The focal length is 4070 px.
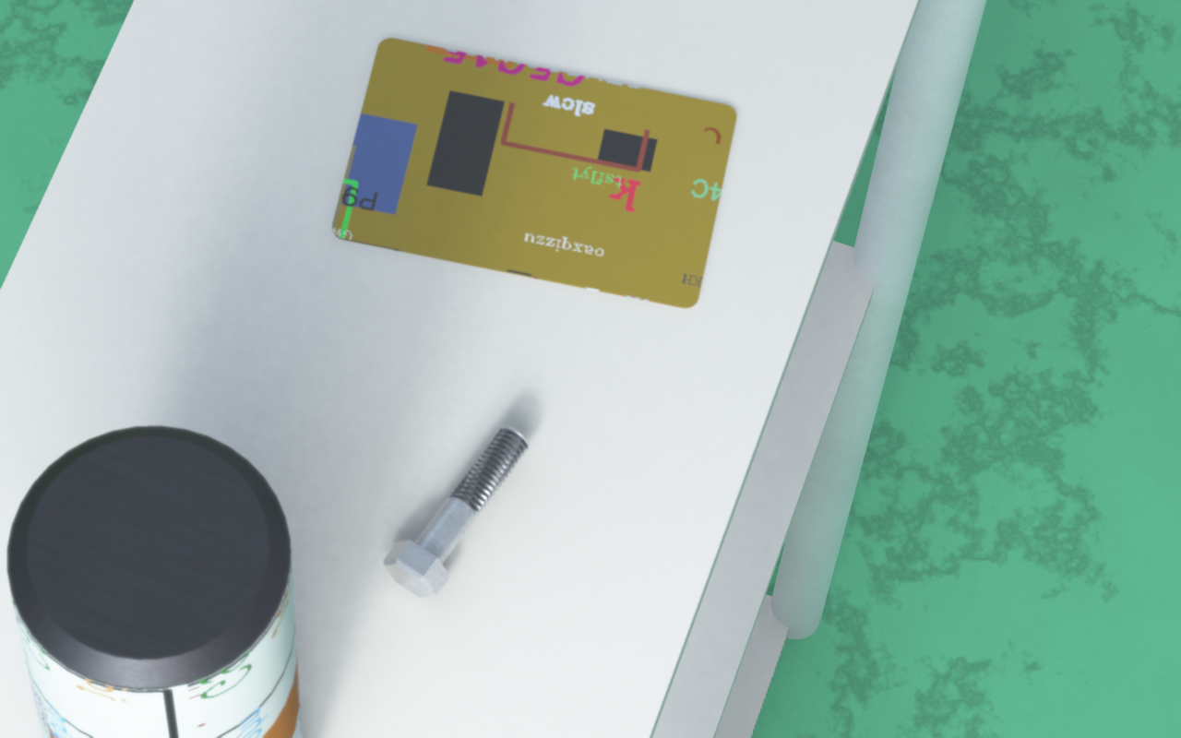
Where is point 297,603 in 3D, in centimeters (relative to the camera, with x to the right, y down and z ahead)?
(-6.5, 5.2, 89.8)

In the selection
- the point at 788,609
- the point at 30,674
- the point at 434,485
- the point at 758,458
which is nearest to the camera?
the point at 30,674

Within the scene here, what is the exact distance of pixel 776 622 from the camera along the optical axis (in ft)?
5.044

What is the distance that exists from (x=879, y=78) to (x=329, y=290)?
0.141m

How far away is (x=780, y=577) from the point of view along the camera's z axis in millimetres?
1508

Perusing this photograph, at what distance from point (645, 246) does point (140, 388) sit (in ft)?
0.394

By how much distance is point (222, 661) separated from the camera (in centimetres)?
75.2

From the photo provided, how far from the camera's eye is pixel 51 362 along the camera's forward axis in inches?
36.19

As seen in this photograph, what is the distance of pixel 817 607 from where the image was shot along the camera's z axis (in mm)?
1520

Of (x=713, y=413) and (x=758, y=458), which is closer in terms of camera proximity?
(x=713, y=413)

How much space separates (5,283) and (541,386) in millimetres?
124

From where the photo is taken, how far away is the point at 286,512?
0.907 meters

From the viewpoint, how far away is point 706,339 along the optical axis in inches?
36.58

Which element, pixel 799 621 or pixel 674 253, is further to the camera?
pixel 799 621

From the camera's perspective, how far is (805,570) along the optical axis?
4.867 ft

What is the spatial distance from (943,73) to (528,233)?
0.241 metres

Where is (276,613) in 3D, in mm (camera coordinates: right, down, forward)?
(-58, 45, 758)
